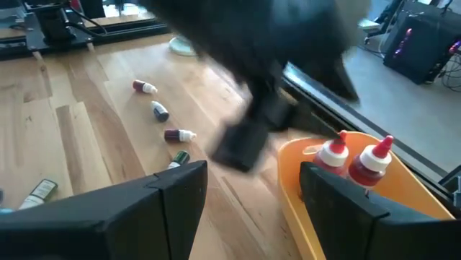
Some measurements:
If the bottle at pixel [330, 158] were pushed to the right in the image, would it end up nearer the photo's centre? no
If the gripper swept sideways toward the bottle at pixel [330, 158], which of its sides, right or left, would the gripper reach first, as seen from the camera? left
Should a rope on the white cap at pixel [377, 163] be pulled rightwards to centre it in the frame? no
